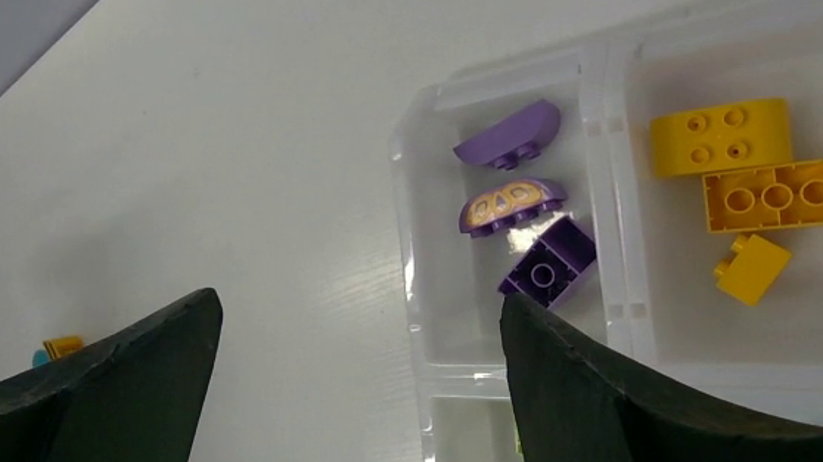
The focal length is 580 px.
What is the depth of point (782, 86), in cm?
29.8
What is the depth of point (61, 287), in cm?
66.3
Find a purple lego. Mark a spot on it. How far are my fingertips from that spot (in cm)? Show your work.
Where the fingertips would meet: pixel (358, 303), depth: about 14.9 cm
Purple lego: pixel (519, 138), depth: about 34.2 cm
Forward = object depth - fingertip depth = 34.2 - 14.9 = 19.3 cm
Right of the fingertips: about 8.8 cm
Down from the fingertips: about -7.4 cm
Distance = sqrt(forward^2 + right^2 + down^2) = sqrt(19.3^2 + 8.8^2 + (-7.4)^2) = 22.5 cm
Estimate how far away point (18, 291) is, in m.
0.72
